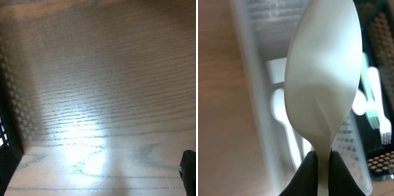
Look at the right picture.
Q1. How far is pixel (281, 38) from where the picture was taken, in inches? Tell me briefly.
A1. The depth of pixel (281, 38) is 13.8 inches.

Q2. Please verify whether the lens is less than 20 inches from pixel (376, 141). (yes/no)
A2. yes

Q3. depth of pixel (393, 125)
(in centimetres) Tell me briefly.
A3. Pixel (393, 125) appears at a camera distance of 31.8 centimetres.

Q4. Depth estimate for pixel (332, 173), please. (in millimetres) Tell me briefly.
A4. Pixel (332, 173) lies at roughly 66 millimetres from the camera.

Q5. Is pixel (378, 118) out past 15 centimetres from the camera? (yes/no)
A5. yes

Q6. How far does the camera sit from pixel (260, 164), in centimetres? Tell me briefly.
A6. In this image, the depth of pixel (260, 164) is roughly 31.0 centimetres.

